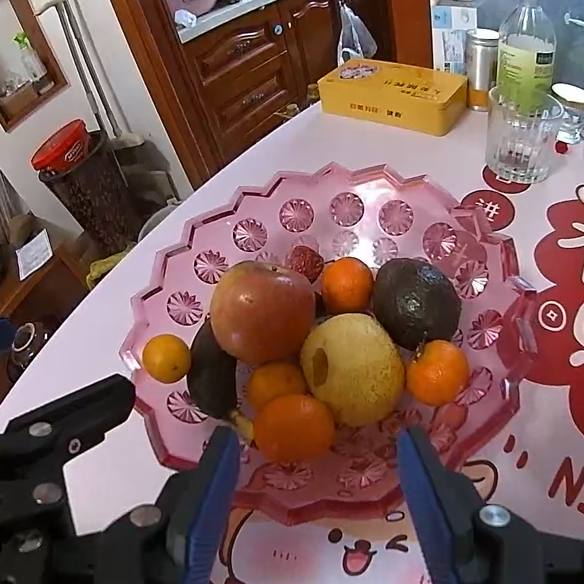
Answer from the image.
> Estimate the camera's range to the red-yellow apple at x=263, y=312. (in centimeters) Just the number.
24.6
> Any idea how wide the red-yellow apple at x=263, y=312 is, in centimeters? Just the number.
6.5
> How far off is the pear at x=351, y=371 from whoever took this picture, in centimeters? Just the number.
23.3
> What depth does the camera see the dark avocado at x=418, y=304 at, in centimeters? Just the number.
25.1
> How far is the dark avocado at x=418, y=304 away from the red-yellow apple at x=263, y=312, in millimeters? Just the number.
95
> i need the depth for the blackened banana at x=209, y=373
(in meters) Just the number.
0.261
